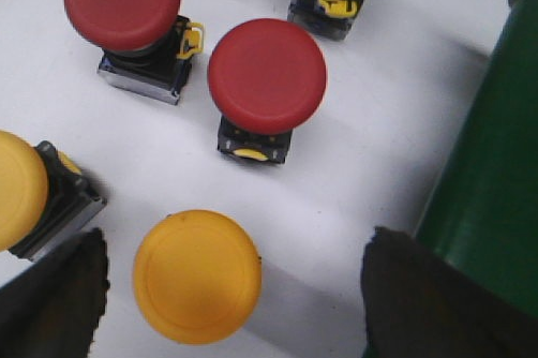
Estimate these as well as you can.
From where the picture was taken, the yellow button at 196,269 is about 6.1 inches away.
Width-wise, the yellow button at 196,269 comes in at 1.5 inches.
